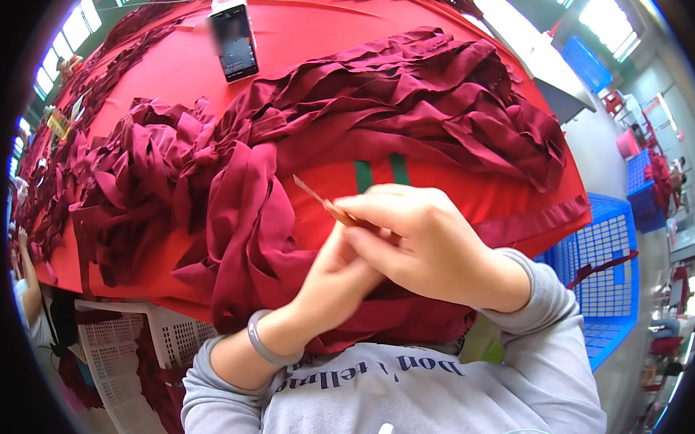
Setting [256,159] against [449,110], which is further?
[449,110]

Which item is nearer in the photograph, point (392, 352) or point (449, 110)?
point (392, 352)

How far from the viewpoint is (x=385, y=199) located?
0.149 metres

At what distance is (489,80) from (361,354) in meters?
0.570

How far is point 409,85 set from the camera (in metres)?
0.308

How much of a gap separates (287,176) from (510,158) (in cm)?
35.7

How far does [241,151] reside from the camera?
23.5 centimetres

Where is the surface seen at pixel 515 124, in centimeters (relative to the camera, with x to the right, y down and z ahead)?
(31.0, -17.8, 32.5)

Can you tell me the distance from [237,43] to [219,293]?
419 millimetres

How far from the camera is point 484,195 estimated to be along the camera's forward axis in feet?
0.989

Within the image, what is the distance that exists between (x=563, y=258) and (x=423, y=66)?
4.927 ft

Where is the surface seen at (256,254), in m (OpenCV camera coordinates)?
(-0.097, 0.040, 0.232)

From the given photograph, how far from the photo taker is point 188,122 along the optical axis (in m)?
0.276

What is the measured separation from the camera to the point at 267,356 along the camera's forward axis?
0.636 feet

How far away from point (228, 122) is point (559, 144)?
23.22 inches

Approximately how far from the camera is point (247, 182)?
0.774 feet

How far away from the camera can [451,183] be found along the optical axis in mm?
305

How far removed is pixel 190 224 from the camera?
257mm

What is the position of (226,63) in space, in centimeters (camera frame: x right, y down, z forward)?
(-23.6, -29.1, 32.8)

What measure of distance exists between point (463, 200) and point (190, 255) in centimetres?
38.4
